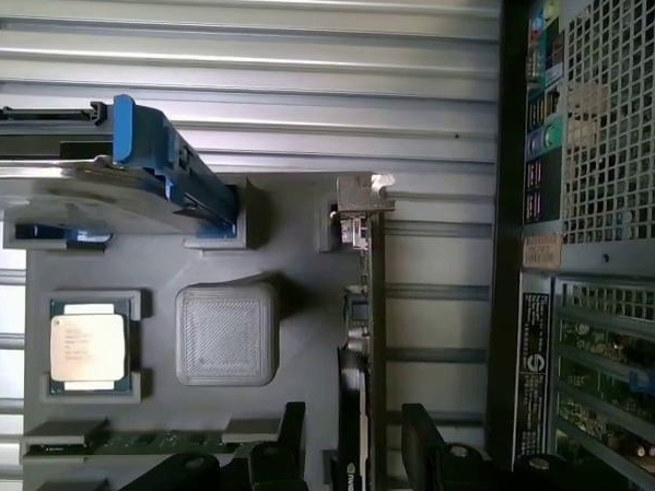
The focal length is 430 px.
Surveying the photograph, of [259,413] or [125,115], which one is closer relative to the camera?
[125,115]

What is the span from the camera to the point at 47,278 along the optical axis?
254mm

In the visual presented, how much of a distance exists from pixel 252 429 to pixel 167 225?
122mm

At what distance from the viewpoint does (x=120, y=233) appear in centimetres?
25.4

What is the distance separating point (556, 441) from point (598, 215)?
139 mm

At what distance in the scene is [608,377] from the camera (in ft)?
0.81

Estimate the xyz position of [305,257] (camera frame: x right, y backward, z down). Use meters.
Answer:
(-0.013, -0.262, 0.007)

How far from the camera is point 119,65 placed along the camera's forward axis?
27.2 cm

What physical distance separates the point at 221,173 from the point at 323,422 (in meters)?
0.16

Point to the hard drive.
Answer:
(137,174)

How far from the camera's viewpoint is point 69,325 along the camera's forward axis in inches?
9.43

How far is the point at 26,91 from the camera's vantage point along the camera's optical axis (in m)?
0.27

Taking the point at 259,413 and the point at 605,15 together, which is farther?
the point at 259,413

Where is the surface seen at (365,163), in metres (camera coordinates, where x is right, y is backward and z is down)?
(0.024, -0.273, -0.052)

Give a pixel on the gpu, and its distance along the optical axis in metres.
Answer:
[371,312], 0.189 metres

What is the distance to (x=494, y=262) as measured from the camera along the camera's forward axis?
25.7cm

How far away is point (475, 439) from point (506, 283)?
9.9cm

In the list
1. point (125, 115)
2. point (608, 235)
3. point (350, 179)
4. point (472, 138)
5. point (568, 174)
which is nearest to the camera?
point (125, 115)

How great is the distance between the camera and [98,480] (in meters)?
0.25
